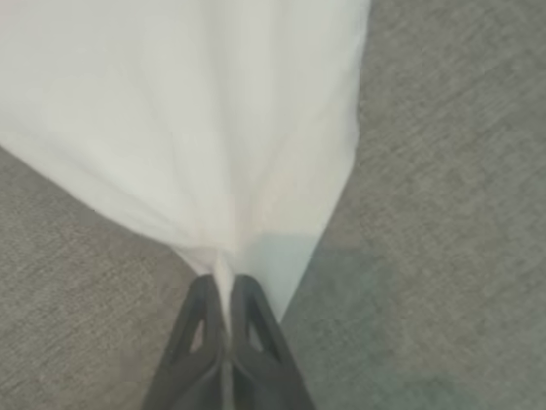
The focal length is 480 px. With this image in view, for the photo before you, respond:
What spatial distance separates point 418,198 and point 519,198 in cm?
2.5

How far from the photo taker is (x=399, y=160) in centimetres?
12.4

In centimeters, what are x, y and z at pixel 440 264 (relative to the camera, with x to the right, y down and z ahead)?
(4.1, 1.5, 12.0)

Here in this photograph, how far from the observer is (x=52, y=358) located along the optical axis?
11.5cm

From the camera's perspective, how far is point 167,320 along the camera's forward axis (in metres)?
0.116

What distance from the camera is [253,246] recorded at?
0.115 metres

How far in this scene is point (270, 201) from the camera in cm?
11.8

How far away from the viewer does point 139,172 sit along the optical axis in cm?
11.8

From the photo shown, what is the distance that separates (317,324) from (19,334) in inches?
3.01

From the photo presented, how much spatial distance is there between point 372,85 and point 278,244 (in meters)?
0.047

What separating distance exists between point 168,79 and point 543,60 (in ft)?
0.312

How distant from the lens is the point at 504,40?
0.130 m

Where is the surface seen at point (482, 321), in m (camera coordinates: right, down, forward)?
(0.051, 0.029, 0.119)

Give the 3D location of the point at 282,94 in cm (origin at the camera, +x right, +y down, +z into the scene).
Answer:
(0.2, -2.7, 12.3)

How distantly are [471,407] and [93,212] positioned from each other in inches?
4.20

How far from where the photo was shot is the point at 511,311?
0.392 ft

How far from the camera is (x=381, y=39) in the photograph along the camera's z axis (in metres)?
0.130

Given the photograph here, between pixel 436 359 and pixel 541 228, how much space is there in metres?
0.042
